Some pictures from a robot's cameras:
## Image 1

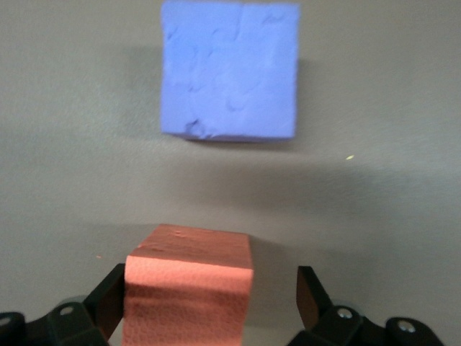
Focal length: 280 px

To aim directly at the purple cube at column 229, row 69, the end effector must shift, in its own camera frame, up.
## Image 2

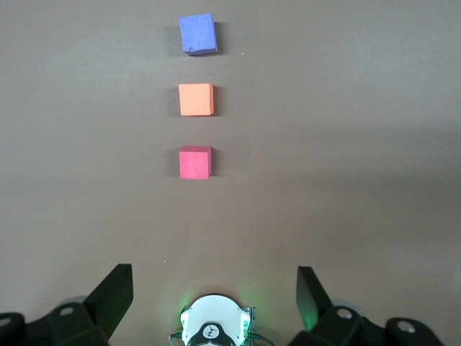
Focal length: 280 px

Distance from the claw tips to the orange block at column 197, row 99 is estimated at 0.435 meters.
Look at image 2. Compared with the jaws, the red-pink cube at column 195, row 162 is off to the left.
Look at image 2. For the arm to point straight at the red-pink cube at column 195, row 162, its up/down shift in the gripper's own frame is 0.053 meters up.
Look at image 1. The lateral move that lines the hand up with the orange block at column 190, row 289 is 0.010 meters left.
